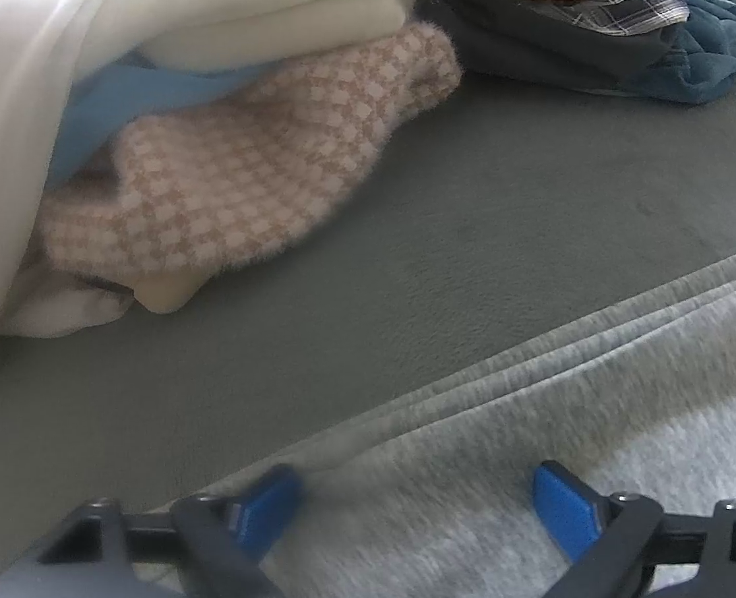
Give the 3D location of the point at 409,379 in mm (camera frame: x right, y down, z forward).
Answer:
(15, 29, 171)

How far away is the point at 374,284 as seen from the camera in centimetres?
20.5

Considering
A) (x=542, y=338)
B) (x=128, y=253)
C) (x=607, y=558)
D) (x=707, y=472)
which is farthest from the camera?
(x=128, y=253)

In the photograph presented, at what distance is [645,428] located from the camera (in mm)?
134

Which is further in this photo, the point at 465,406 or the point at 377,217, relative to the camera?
the point at 377,217

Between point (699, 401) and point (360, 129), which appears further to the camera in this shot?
point (360, 129)

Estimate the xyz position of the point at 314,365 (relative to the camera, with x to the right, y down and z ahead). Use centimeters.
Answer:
(-2.1, 2.5, 18.5)

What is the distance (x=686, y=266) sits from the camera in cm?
17.5

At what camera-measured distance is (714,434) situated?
0.126 metres

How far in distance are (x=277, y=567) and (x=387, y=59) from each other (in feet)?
0.738

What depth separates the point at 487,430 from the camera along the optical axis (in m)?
0.140

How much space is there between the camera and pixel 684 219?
0.192m

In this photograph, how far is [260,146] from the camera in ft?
0.797

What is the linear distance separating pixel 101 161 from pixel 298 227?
11.0 centimetres

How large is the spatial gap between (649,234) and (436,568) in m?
0.166

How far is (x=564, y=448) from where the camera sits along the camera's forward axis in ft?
0.448

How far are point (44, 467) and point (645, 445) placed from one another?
25.0cm

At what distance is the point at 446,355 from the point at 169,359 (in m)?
0.121

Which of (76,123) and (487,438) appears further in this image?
(76,123)

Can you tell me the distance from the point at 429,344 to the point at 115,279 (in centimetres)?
15.4

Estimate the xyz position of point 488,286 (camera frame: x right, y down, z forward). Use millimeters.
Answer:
(48, -5, 191)

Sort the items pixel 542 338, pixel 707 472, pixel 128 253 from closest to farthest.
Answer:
1. pixel 707 472
2. pixel 542 338
3. pixel 128 253

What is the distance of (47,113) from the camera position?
177 mm
